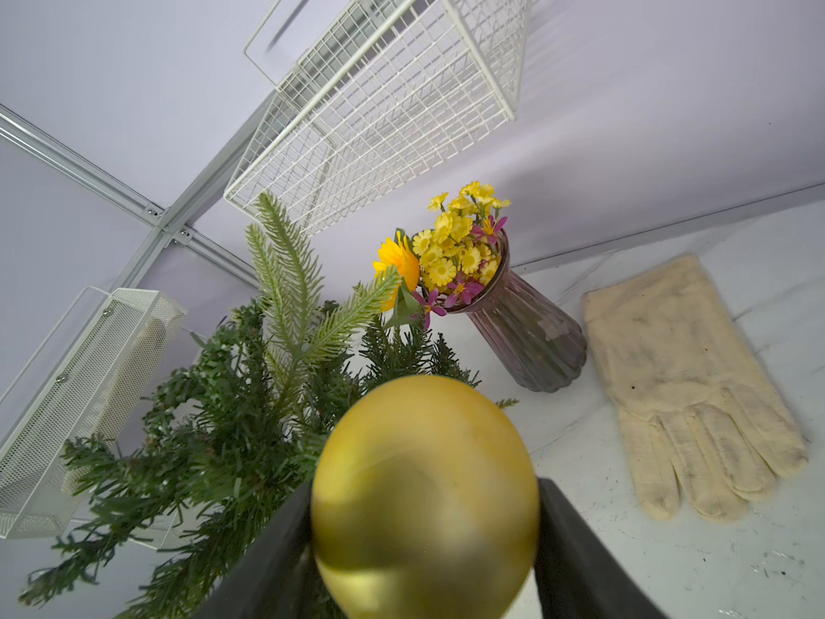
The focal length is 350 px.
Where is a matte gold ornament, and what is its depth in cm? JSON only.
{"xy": [425, 504], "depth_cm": 7.3}
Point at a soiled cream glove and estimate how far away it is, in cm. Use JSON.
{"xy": [707, 424], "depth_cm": 32.1}
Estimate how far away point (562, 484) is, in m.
0.383
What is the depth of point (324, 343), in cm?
20.4
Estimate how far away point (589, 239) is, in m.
0.516
